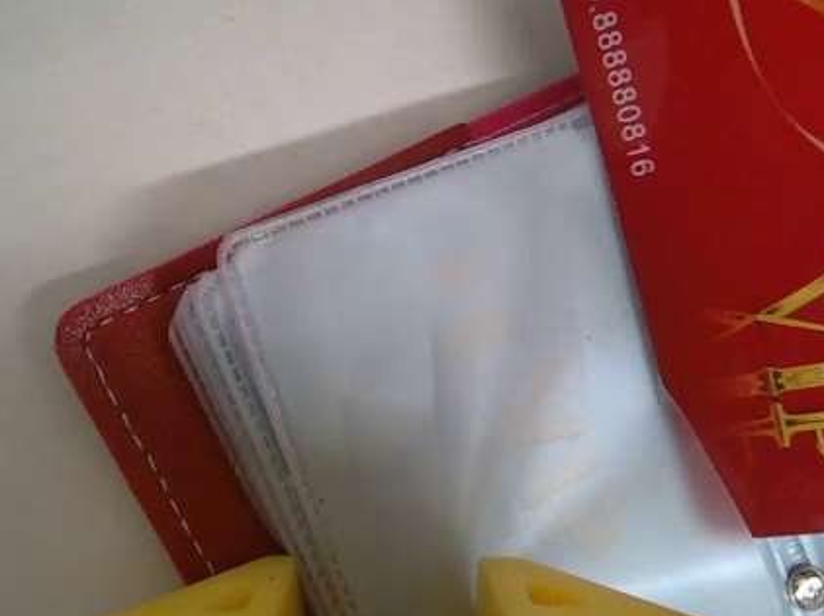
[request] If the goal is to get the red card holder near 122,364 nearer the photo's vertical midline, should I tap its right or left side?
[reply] left
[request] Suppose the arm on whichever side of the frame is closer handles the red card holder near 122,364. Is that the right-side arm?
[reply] no
